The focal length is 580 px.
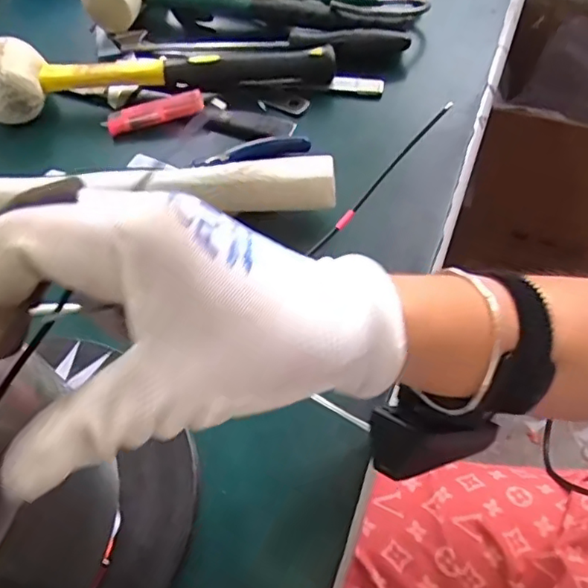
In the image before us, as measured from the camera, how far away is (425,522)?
41.4cm

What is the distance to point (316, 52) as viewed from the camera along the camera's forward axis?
480 millimetres

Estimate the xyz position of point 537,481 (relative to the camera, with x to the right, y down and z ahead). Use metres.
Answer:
(0.195, 0.151, 0.453)

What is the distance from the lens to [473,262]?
3.846 feet

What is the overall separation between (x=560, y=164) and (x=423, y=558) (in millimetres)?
803

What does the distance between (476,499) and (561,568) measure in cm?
7.2

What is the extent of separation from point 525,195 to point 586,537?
79.3cm

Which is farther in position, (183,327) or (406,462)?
(406,462)

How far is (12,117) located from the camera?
0.481 metres

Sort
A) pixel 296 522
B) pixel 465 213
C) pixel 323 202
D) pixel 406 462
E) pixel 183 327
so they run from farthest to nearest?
pixel 465 213 > pixel 323 202 > pixel 296 522 > pixel 406 462 > pixel 183 327

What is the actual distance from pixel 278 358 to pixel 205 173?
0.244m

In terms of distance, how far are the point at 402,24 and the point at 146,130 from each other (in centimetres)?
23.9

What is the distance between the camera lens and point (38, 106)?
19.11 inches

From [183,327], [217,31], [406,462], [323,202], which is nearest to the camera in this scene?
[183,327]

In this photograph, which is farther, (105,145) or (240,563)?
(105,145)

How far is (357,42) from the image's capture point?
513 millimetres

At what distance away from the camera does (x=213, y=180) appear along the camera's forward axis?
0.397m

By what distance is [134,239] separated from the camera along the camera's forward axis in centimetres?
16.7

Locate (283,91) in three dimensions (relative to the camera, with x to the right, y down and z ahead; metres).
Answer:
(-0.008, -0.170, 0.496)

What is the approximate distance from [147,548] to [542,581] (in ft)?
0.875

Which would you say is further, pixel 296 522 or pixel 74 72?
pixel 74 72

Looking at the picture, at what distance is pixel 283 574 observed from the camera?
0.300 metres

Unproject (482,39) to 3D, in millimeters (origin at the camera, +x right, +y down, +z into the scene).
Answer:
(179, -241, 551)
